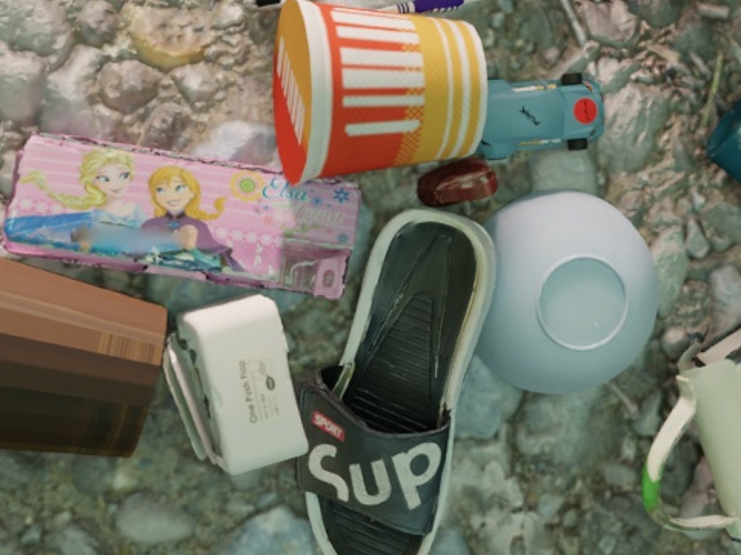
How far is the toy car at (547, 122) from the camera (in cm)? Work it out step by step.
Edges: (484, 121), (604, 112)
Real size ≈ 8.7 cm
Size in pixels = sqrt((604 - 484)^2 + (121 - 112)^2) = 120 px
Focal length ≈ 1410 px
Distance from the camera = focal length * real size / size in pixels = 1410 * 8.7 / 120 = 102.2 cm
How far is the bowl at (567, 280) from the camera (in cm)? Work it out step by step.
Edges: (566, 191), (566, 393)
Real size ≈ 14.4 cm
Size in pixels = 393 - 191 = 202 px
Distance from the camera = focal length * real size / size in pixels = 1410 * 14.4 / 202 = 100.5 cm
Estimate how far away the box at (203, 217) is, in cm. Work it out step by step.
Edges: (13, 192), (356, 239)
Real size ≈ 23.2 cm
Size in pixels = sqrt((356 - 13)^2 + (239 - 192)^2) = 346 px
Distance from the camera = focal length * real size / size in pixels = 1410 * 23.2 / 346 = 94.5 cm
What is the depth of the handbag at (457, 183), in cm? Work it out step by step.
Edges: (416, 191), (497, 174)
Real size ≈ 5.6 cm
Size in pixels = sqrt((497 - 416)^2 + (191 - 174)^2) = 83 px
Distance from the camera = focal length * real size / size in pixels = 1410 * 5.6 / 83 = 95.1 cm
